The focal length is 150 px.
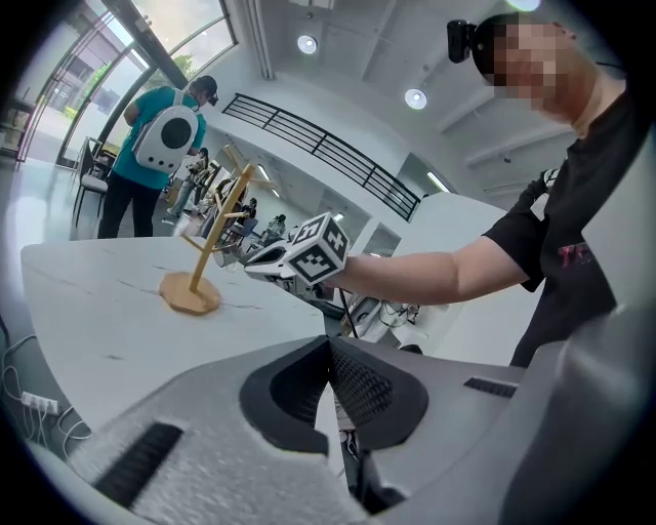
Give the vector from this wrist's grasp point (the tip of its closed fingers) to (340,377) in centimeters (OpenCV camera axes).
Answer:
(0.0, 2.2, -2.5)

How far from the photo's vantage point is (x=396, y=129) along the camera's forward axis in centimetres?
313.2

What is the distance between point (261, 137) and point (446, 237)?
4.590 meters

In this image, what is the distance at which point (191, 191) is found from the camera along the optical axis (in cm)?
252.1

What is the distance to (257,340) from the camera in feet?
1.077

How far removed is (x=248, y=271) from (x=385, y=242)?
4.167 meters

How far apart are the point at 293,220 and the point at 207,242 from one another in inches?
188.66

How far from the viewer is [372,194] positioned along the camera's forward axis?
3.612 metres

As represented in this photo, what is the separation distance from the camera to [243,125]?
2.899 meters

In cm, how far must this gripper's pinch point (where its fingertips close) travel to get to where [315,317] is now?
56.8

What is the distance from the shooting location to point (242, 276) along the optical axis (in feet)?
1.903

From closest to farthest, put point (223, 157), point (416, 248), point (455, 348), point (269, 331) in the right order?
point (269, 331) < point (455, 348) < point (416, 248) < point (223, 157)

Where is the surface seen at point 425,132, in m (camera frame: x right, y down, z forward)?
(2.611, -3.391, 3.002)

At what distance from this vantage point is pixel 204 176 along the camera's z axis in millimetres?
2484

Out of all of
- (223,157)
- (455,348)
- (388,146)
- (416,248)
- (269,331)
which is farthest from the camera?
(223,157)

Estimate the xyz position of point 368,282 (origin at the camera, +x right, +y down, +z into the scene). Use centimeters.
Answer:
(7.0, 3.8, 25.9)

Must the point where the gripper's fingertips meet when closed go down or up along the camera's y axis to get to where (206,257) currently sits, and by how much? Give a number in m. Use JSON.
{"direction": "up", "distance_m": 0.059}

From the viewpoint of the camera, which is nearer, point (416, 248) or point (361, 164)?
point (416, 248)

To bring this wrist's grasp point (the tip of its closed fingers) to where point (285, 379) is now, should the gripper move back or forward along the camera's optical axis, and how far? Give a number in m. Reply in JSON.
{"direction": "back", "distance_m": 0.047}

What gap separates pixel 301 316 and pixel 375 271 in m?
0.422

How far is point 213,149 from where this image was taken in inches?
130.01

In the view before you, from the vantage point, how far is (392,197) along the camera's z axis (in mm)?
3663

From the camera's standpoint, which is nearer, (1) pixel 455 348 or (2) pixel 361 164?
(1) pixel 455 348

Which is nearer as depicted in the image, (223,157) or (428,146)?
(428,146)

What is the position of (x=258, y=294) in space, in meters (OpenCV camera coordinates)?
(-0.251, 0.127, 0.531)

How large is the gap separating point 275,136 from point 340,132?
1631 mm

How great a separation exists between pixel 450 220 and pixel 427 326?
202.5 cm
